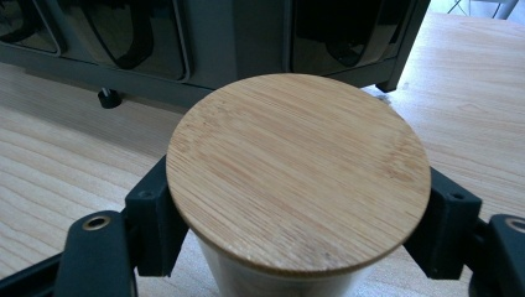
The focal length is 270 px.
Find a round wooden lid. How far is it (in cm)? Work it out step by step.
Location: (300, 168)
Edges: (167, 175), (429, 175)
Apparent size = 429 - 167 = 262 px
Physical size ≈ 5.3 cm
Distance = focal length · physical size / apparent size = 270 · 5.3 / 262 = 5.5 cm
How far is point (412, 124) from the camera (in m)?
0.206
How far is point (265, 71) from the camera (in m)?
0.160
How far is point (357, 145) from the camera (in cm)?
5.9
